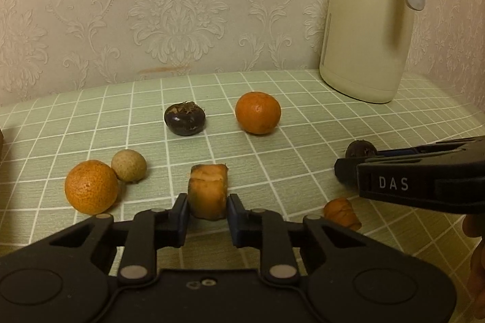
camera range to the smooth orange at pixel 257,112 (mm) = 224
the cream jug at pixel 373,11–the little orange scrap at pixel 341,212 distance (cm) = 24.9
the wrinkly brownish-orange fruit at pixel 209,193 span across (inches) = 0.9
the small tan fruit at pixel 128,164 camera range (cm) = 18.0
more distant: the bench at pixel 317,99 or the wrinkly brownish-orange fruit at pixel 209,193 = bench
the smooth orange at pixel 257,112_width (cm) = 4.3
